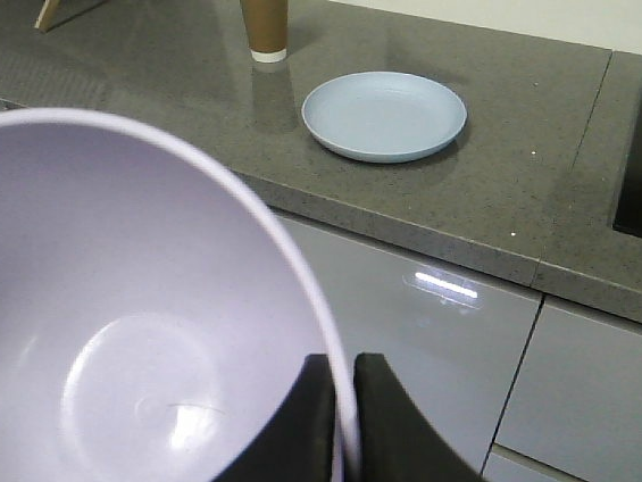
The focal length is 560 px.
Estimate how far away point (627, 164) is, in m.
0.720
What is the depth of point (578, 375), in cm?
67.8
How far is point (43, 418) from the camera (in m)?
0.157
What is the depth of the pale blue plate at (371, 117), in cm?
75.1
